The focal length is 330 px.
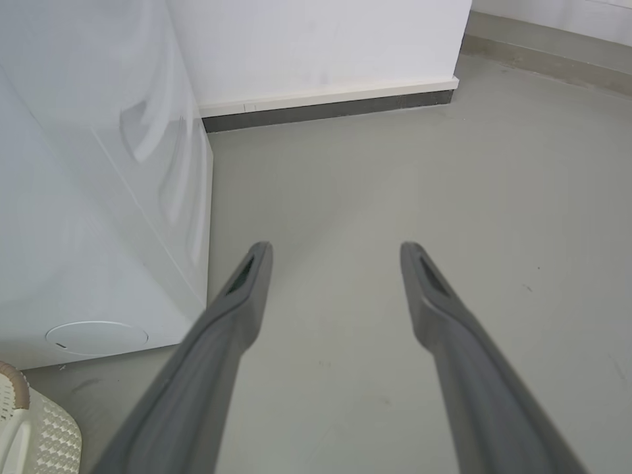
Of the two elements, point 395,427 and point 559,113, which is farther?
point 559,113

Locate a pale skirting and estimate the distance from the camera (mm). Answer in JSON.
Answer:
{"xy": [326, 99], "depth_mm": 839}

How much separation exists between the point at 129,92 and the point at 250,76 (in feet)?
1.59

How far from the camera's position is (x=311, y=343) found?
0.50m

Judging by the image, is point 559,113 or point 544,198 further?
point 559,113

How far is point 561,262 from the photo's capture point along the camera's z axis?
1.868ft

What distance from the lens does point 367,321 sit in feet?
1.71

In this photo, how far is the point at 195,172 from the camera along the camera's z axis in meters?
0.61

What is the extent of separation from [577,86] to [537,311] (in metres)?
0.89

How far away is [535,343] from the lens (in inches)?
18.91

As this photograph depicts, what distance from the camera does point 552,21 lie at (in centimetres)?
115.6

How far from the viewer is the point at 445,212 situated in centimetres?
66.0

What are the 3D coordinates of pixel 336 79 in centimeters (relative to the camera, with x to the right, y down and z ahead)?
(5.3, -40.3, 82.1)

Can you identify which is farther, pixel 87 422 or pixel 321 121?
pixel 321 121

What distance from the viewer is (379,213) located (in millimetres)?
666

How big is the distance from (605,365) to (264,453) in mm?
503

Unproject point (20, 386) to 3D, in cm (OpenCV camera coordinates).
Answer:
(-29.9, 15.1, 32.8)

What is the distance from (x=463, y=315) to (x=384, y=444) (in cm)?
41.8
